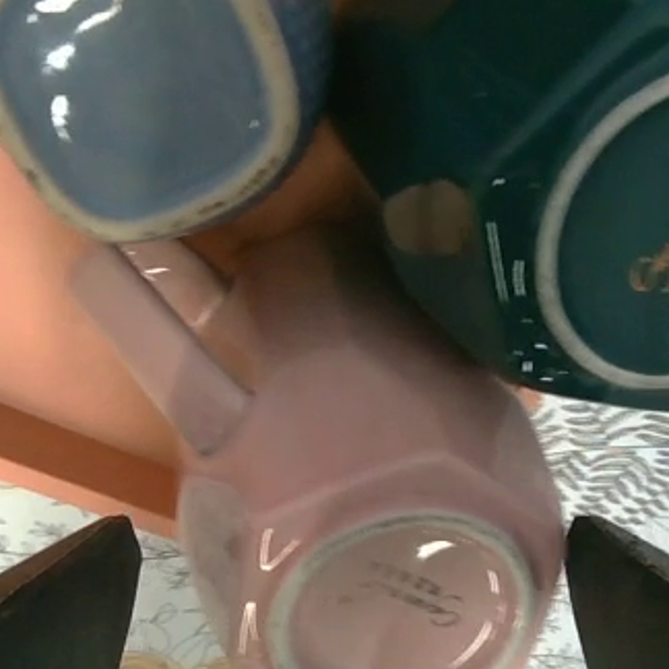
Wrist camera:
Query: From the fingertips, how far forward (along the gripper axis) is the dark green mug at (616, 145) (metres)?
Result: About 0.013 metres.
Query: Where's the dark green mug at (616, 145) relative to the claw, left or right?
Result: Right.
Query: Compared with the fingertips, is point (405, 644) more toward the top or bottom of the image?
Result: Bottom.
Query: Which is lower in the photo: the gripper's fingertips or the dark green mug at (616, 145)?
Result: The gripper's fingertips.
